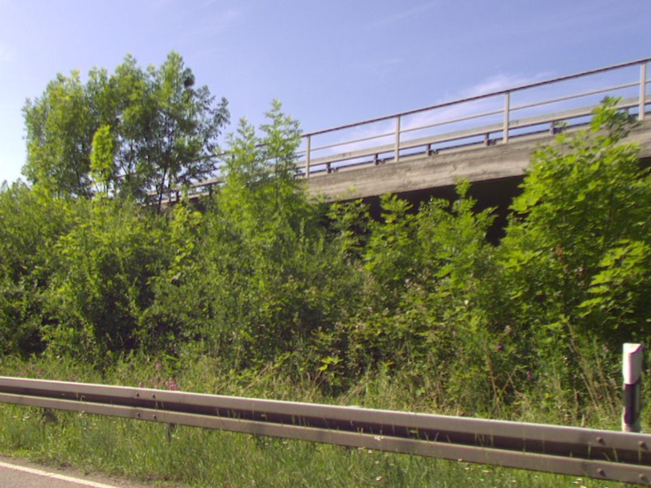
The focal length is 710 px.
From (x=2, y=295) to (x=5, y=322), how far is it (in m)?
0.56

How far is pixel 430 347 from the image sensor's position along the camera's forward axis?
354 inches

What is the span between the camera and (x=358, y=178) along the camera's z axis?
16850 millimetres

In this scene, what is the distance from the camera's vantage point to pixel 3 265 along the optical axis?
1268cm

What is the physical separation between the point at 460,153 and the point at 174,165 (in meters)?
6.72

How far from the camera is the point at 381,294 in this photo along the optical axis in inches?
400

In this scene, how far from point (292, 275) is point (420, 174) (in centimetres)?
665

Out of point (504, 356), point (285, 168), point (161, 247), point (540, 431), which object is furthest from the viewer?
point (161, 247)

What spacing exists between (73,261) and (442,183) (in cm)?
804

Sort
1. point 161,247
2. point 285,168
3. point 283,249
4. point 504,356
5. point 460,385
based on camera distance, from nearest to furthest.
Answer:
1. point 504,356
2. point 460,385
3. point 283,249
4. point 285,168
5. point 161,247

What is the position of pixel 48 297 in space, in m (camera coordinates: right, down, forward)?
(-4.56, 0.84, 11.22)

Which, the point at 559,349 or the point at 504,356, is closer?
the point at 504,356

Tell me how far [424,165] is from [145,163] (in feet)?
22.1

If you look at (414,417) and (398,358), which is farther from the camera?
(398,358)

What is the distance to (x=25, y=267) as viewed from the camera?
12.9 m

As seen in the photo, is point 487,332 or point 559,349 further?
point 559,349

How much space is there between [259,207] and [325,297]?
108 inches

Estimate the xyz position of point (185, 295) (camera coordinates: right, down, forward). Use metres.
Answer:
(-2.15, 0.77, 10.77)

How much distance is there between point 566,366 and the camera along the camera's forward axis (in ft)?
26.3

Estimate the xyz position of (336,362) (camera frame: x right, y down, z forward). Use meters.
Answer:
(0.13, 1.44, 9.03)

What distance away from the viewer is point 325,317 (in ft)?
32.9

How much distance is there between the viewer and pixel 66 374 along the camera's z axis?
32.0ft

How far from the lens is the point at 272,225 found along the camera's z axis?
11117 millimetres
